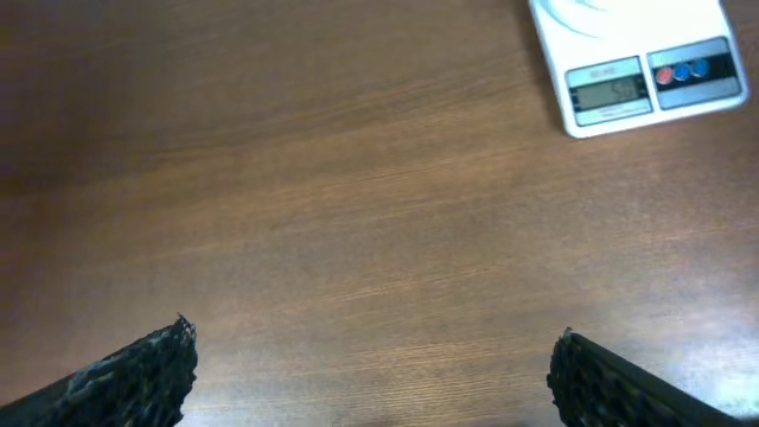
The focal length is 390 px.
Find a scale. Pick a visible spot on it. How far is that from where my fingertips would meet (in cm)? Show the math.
Where the fingertips would meet: at (376, 351), depth ≈ 9.5 cm
Scale: at (644, 61), depth ≈ 34.5 cm
Forward = object depth − fingertip depth = 34.5 − 9.5 = 25.0 cm
Right of the fingertips ≈ 24.0 cm
Down from the fingertips ≈ -17.3 cm
Distance = √(forward² + right² + down²) = √(25.0² + 24.0² + (-17.3)²) = 38.7 cm
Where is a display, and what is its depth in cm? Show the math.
Location: (612, 93)
Edges: (577, 99), (637, 87)
Size in the image = √((637 − 577)² + (99 − 87)²) = 61 px
Real size ≈ 5.4 cm
Distance = focal length × real size ÷ size in the image = 390 × 5.4 ÷ 61 = 34.5 cm
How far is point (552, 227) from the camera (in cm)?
34.7
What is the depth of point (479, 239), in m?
0.354
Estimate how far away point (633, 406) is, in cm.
7.0
